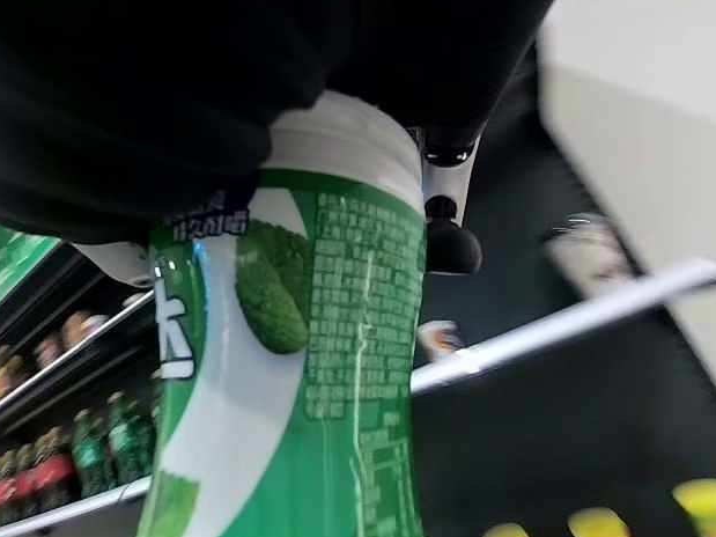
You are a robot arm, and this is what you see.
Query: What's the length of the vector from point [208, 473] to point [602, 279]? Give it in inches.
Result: 23.5 inches.
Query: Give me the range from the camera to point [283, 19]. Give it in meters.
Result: 0.050 meters.
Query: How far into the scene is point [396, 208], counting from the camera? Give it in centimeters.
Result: 7.1 centimeters.
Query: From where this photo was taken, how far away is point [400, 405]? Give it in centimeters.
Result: 7.1 centimeters.
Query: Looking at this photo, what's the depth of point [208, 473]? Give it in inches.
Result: 2.3 inches.
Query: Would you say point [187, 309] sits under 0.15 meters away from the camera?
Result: Yes.
